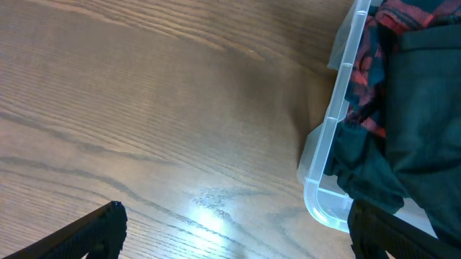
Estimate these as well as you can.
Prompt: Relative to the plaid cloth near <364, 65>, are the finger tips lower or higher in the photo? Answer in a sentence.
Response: The finger tips are lower in the photo.

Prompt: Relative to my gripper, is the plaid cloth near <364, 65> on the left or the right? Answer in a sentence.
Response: It's right for the plaid cloth near <364, 65>.

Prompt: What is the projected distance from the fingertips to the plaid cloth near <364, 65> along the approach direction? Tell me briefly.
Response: 16 centimeters from the fingertips.

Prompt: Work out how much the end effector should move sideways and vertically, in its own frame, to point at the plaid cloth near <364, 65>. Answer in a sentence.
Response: The gripper should go 13 centimeters right and 3 centimeters up.

